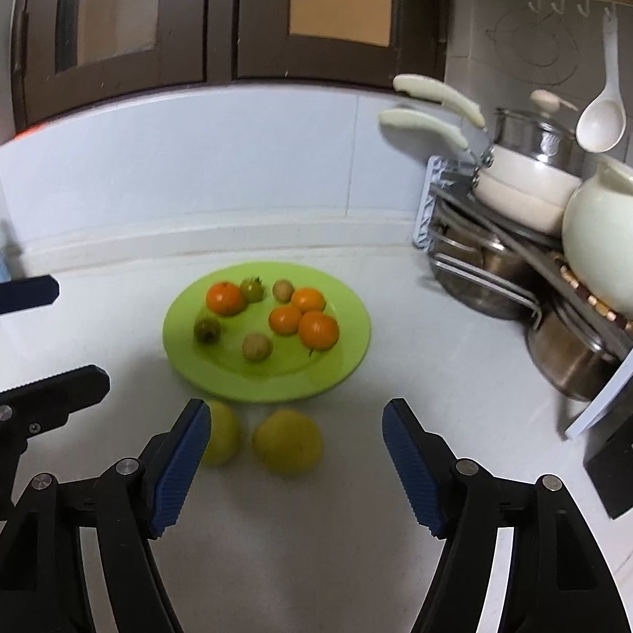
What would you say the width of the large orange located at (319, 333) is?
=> Around 1.6 in.
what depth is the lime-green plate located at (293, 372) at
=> Around 11.5 in.
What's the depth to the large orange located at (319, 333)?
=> Around 11.9 in.
